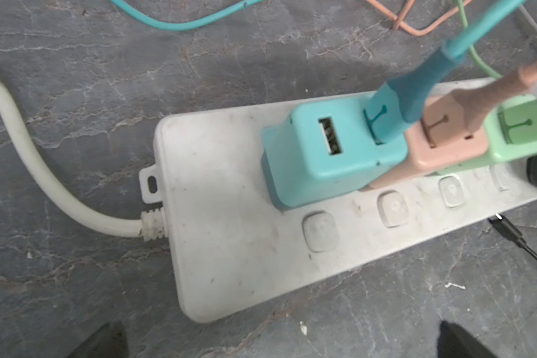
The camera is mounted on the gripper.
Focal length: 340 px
Q: Camera frame question: should the TCP go up or down to point at the teal plug near (323, 156)?
Options: down | up
A: up
Q: From the tips of the fingers, how far is it to the long white power strip?
Options: 0.086 m | 0.044 m | 0.022 m | 0.011 m
A: 0.044 m
Q: Does the teal plug near (323, 156) appear on the left or right relative to the tool tip?
Options: left | right
A: right
